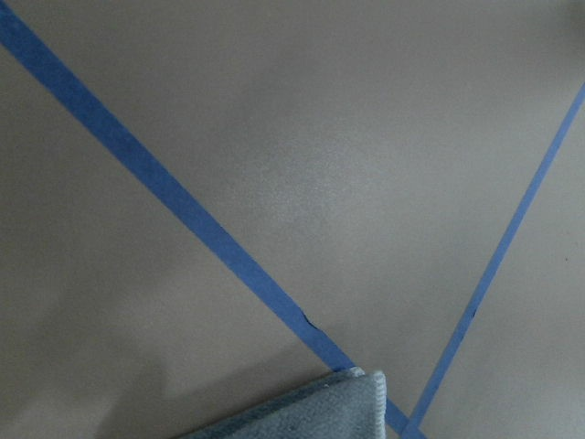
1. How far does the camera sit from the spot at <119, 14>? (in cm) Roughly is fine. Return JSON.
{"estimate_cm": 15}
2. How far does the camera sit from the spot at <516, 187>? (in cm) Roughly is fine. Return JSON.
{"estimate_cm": 29}
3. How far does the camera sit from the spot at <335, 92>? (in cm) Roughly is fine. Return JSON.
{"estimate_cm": 20}
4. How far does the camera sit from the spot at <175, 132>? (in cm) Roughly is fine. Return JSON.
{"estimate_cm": 16}
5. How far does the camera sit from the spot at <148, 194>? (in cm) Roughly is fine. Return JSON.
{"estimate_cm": 16}
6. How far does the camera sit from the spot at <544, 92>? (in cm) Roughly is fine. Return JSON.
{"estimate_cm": 31}
